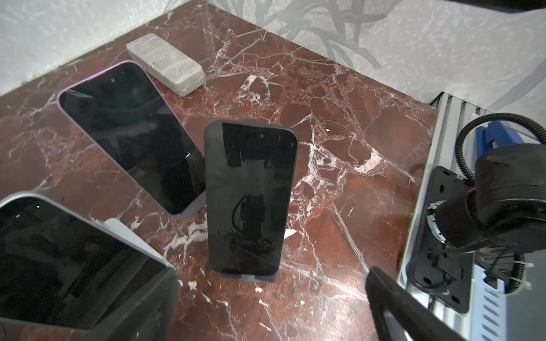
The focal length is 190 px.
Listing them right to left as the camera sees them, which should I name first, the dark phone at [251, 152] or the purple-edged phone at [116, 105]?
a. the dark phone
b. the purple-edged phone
a.
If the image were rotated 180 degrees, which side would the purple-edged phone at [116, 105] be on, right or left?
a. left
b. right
b.
